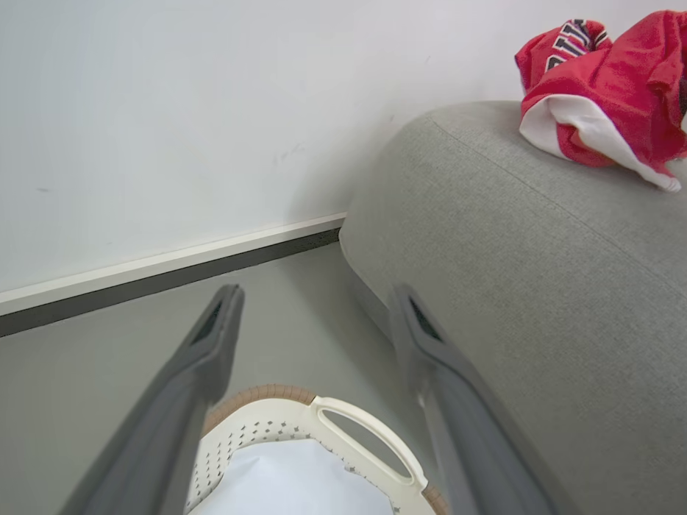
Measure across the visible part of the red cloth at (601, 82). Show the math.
Real span ≈ 14.8 cm
Endpoints: (520, 71), (679, 94)
Apparent span = √((679 − 520)² + (94 − 71)²) = 161 px
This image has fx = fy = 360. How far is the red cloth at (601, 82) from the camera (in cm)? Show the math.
Distance = focal length × real span ÷ apparent span = 360 × 14.8 ÷ 161 = 33.1 cm
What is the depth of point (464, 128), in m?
0.404
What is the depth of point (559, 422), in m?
0.337
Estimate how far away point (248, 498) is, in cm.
35.5
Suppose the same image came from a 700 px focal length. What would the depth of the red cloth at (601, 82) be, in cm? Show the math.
Distance = focal length × real span ÷ apparent span = 700 × 14.8 ÷ 161 = 64.3 cm
